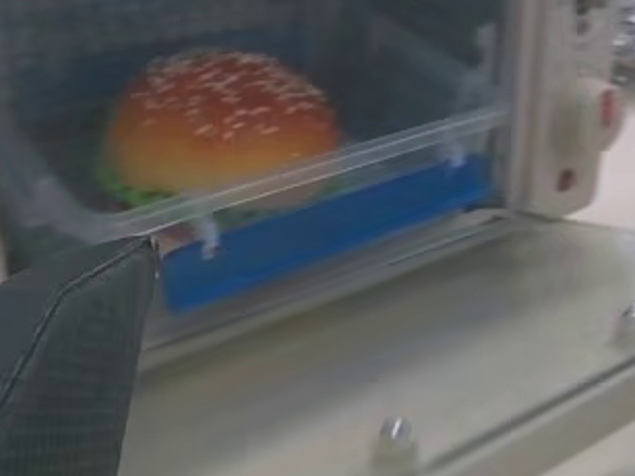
Work out how far the spot at pixel [485, 191] is from the camera's viewpoint. 36.2cm.
Work out how far the spot at pixel [400, 158] is from the camera's viewpoint. 33.1cm.
Work out how far the spot at pixel [321, 239] is from the camera's viewpoint. 31.8cm.
Work out how far the spot at pixel [530, 236] is from the camera's viewpoint. 42.5cm.
